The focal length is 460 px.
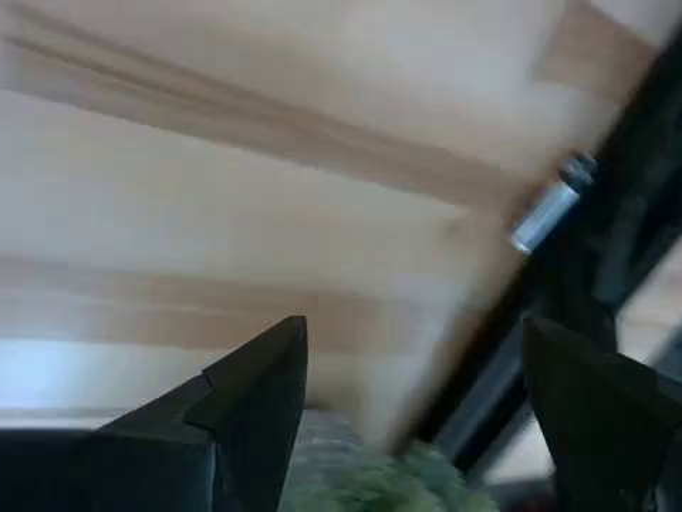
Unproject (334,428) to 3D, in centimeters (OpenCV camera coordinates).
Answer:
(-0.3, 8.0, 21.4)

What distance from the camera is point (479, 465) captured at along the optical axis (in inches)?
11.61

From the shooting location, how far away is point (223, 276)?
0.608 feet

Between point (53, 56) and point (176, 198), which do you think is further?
point (176, 198)

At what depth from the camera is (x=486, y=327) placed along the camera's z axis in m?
0.254

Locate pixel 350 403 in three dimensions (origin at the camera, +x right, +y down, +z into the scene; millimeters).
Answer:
(6, 82, 258)

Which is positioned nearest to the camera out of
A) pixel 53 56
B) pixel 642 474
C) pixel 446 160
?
pixel 642 474

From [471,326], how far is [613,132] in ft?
0.388

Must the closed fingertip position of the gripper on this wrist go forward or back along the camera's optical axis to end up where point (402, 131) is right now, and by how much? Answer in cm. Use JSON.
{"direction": "forward", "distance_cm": 6.2}

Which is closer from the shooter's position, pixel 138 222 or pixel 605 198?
pixel 138 222

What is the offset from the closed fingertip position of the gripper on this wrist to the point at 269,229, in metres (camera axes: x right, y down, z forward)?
(-0.044, -0.029, 0.071)

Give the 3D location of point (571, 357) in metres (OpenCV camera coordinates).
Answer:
(0.042, 0.018, 0.081)

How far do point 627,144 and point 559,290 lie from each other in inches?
2.90

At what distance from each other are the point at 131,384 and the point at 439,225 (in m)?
0.151

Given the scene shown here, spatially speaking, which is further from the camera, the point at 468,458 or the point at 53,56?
the point at 468,458

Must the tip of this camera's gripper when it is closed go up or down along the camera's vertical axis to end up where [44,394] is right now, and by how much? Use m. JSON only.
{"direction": "down", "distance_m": 0.038}

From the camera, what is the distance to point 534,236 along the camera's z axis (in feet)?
0.715

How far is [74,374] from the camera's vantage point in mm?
193

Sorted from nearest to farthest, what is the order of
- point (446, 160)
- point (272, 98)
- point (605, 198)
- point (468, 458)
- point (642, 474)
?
point (642, 474)
point (272, 98)
point (446, 160)
point (605, 198)
point (468, 458)

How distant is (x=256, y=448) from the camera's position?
0.074m

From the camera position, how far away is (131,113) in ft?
0.465

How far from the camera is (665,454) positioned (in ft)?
0.191

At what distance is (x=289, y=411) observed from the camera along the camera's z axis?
0.295ft

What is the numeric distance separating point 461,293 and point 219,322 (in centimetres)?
11.8

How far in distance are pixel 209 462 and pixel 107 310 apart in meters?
0.141

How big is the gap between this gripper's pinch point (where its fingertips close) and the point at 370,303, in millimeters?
110

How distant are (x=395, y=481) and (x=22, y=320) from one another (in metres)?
0.150
